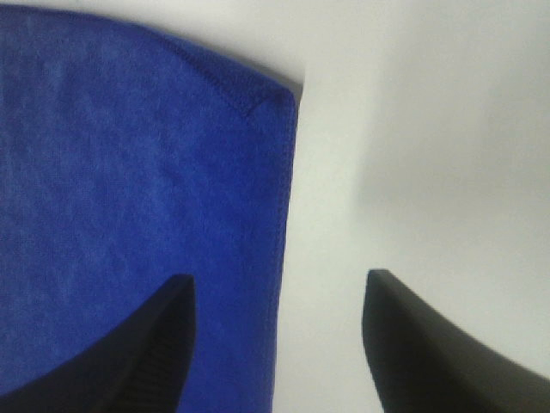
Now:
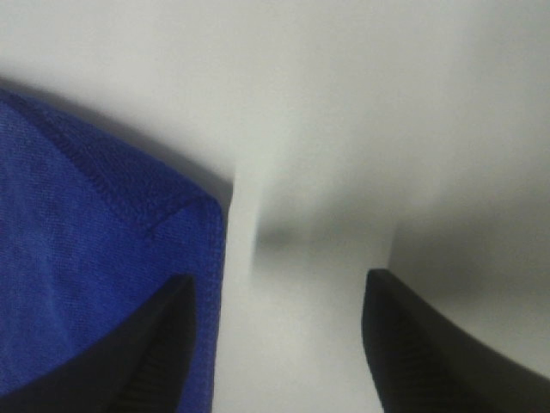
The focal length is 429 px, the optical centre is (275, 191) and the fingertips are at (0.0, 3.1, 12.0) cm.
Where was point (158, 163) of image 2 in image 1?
[246, 67]
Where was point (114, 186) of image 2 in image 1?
[224, 80]
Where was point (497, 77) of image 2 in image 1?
out of view
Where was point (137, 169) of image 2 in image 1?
[238, 69]
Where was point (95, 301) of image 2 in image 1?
[192, 187]
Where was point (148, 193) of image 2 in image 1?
[248, 84]
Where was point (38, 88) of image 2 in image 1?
[147, 19]
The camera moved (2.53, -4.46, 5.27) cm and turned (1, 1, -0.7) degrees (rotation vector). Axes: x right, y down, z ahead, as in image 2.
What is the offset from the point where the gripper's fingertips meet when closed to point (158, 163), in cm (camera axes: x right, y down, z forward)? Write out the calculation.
Same point in image 1: (246, 67)
Lens distortion: small
With the camera's turn undone = (246, 67) rotated by (-1, -1, 0.7) degrees = (240, 75)
Shift in y = 75 − 163 = -88 px
Pixels from centre = 75 − 191 = -116 px
Depth = (focal length × move down − pixels from centre × move ahead) / shift = (429 × (-4.46) − (-116) × 5.27) / (-88) = (-1913.34 − (-611.32)) / (-88) = -1302.02 / (-88) = 14.8 cm
Right of the camera = (x − centre x) × depth / focal length = (158 − 275) × 14.8 / 429 = -4.0 cm
Down from the camera = (y − centre y) × depth / focal length = (163 − 191) × 14.8 / 429 = -1.0 cm
Offset = (right, down, depth) − fingertips = (-4.0, -1.0, 14.8) − (0.0, 3.1, 12.0) = (-4.0, -4.1, 2.8) cm
Would closing now pinch that exact spot? no
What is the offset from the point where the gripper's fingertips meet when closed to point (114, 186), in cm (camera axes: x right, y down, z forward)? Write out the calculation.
Same point in image 1: (224, 80)
Lens distortion: small
With the camera's turn undone = (224, 80) rotated by (-1, -1, 0.7) degrees = (218, 87)
Shift in x = 218 − 114 = 104 px
Pixels from centre = 218 − 275 = -57 px
Depth = (focal length × move right − pixels from centre × move ahead) / shift = (429 × 2.53 − (-57) × 5.27) / 104 = (1085.37 − (-300.39)) / 104 = 1385.76 / 104 = 13.3 cm
Right of the camera = (x − centre x) × depth / focal length = (114 − 275) × 13.3 / 429 = -5.0 cm
Down from the camera = (y − centre y) × depth / focal length = (186 − 191) × 13.3 / 429 = -0.2 cm
Offset = (right, down, depth) − fingertips = (-5.0, -0.2, 13.3) − (0.0, 3.1, 12.0) = (-5.0, -3.3, 1.3) cm
Would closing now pinch that exact spot? no
